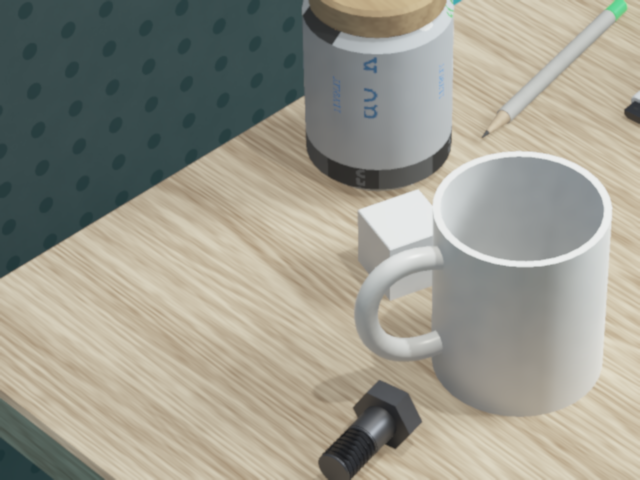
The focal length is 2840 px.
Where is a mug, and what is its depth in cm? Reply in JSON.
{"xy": [505, 307], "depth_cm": 114.5}
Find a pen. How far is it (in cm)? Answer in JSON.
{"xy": [557, 65], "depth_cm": 135.5}
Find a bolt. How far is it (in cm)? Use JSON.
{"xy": [371, 431], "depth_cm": 115.2}
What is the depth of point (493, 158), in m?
1.182
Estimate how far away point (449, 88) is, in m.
1.280
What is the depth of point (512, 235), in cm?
121.1
